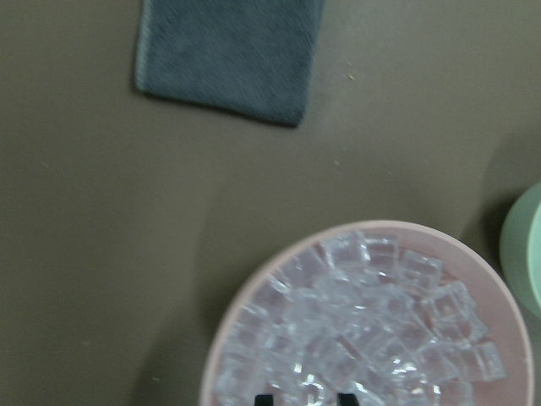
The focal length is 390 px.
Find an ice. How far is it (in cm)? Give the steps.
Pixel: (418, 271)
Edges: (397, 267), (439, 281)
Size in pixels = √((439 − 397)² + (281 − 267)²) = 44 px
Actual size ≈ 3.0 cm
Depth = focal length × actual size / size in pixels = 390 × 3.0 / 44 = 26.6 cm
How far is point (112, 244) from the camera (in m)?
0.276
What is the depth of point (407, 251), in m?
0.253
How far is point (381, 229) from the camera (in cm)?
23.6
